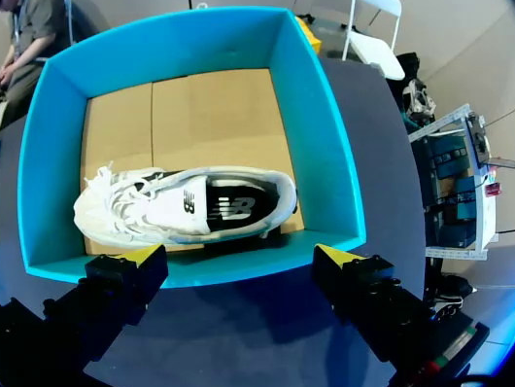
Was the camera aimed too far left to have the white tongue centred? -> no
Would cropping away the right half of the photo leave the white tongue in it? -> yes
